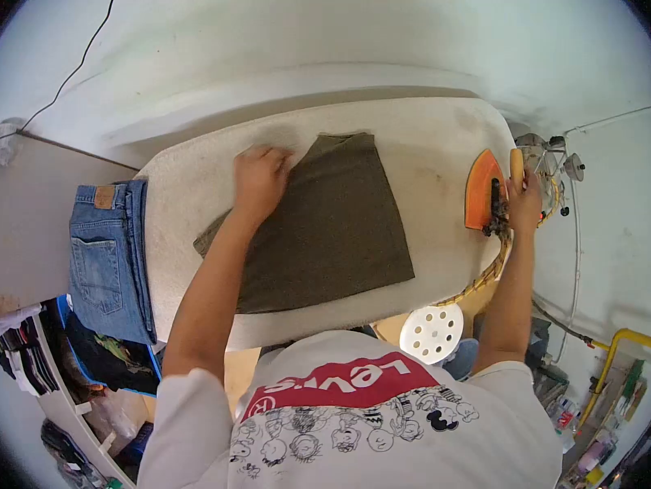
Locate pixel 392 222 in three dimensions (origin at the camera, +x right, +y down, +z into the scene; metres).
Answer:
(0.127, -0.041, 0.459)

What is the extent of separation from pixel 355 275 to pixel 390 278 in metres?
0.072

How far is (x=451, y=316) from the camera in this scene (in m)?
0.904

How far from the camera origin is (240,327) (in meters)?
0.468

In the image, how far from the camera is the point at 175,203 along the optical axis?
1.412 ft

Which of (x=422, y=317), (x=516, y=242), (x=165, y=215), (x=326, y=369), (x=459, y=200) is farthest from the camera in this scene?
(x=422, y=317)

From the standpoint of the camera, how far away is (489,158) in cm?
46.5

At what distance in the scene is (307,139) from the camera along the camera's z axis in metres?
0.451

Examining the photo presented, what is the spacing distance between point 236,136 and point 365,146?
251 millimetres

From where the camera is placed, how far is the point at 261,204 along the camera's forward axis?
346 millimetres

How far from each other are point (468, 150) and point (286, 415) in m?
0.595

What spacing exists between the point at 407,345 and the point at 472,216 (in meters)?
0.644

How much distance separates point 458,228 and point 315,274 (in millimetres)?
322

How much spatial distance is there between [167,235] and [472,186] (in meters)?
0.654

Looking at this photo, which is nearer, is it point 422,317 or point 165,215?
point 165,215

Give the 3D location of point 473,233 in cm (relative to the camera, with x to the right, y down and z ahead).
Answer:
(33.4, -2.4, 49.2)

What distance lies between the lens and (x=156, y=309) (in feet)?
1.449

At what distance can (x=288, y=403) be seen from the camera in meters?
0.198

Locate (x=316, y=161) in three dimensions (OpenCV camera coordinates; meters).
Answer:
(-0.016, -0.150, 0.432)

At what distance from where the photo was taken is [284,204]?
43.4 centimetres

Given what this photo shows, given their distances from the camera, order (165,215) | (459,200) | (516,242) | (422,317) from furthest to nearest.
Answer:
(422,317)
(459,200)
(165,215)
(516,242)

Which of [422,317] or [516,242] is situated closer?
[516,242]

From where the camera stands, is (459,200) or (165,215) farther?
(459,200)
